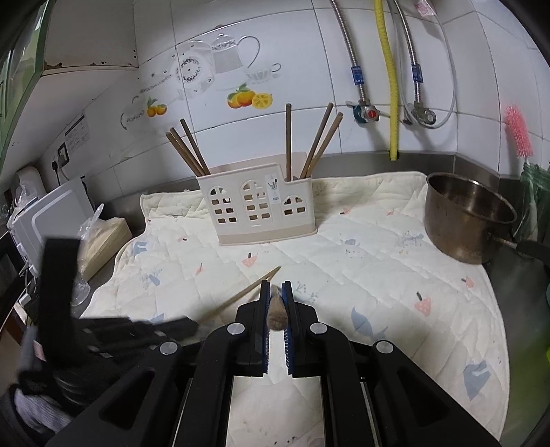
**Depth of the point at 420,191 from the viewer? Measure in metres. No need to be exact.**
0.41 metres

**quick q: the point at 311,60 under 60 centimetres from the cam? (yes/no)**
yes

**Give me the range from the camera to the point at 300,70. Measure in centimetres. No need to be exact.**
37 centimetres

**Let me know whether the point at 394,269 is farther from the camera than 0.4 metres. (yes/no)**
no

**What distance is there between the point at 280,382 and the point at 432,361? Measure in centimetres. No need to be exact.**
16 centimetres

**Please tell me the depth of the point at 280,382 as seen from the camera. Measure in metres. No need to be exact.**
0.17 metres

